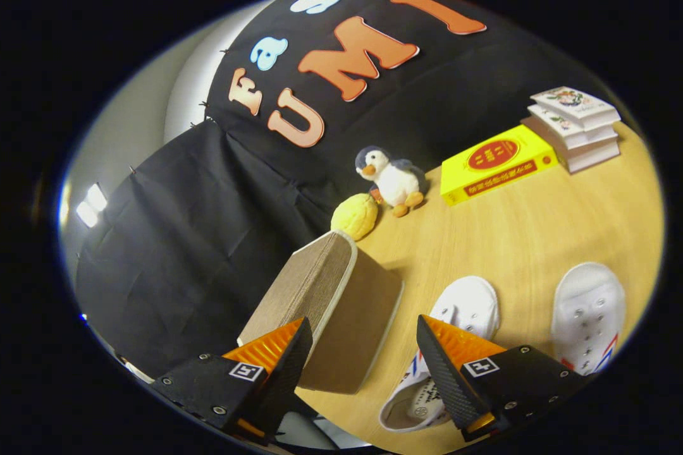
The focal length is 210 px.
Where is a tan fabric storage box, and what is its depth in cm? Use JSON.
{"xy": [355, 328], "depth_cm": 25.9}
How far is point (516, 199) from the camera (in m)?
0.277
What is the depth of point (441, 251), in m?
0.346
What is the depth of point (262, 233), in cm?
103.2
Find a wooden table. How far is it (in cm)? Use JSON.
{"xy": [520, 234], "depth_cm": 23.6}
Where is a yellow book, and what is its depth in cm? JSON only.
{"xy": [494, 162], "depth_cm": 33.4}
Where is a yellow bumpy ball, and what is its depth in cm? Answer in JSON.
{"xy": [355, 217], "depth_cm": 59.8}
